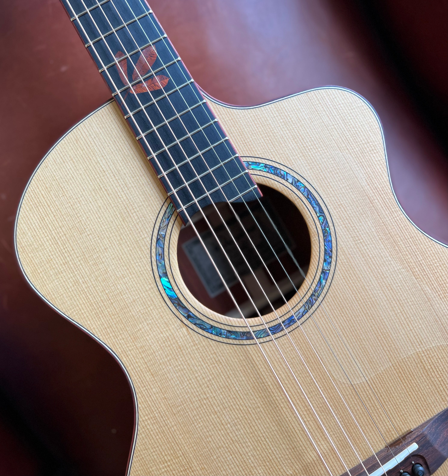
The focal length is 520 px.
Estimate how far from the lens the abalone inlay ring is. Answer in mm.

The abalone inlay ring has a depth from the camera of 377mm.

Tell me the distance from the viewpoint to the spot at (170, 389). Answer in mm.

The picture puts the spot at (170, 389) at a depth of 368mm.

quick q: the spot at (283, 288) under 400mm from the cam? Reply YES or NO.

NO

